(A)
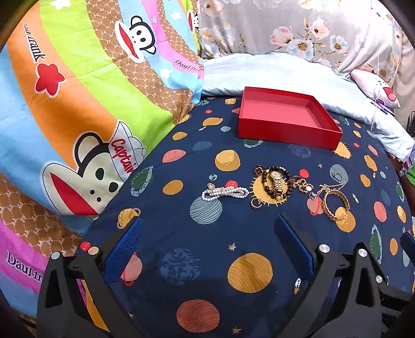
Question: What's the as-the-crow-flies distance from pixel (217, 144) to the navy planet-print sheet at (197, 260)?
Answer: 229 mm

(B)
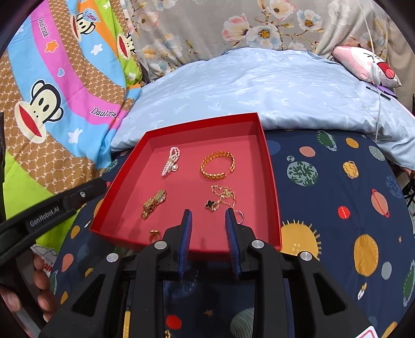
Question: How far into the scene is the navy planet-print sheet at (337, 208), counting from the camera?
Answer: 159 mm

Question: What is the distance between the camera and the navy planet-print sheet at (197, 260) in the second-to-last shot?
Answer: 176 mm

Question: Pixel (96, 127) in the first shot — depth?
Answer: 224 mm

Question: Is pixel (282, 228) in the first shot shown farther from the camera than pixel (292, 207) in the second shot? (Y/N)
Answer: N

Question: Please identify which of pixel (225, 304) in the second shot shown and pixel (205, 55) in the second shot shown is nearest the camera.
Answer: Pixel (225, 304) in the second shot shown

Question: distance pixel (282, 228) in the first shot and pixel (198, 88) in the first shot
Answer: 524 mm

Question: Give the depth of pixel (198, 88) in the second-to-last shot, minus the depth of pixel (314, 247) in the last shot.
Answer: 364 mm

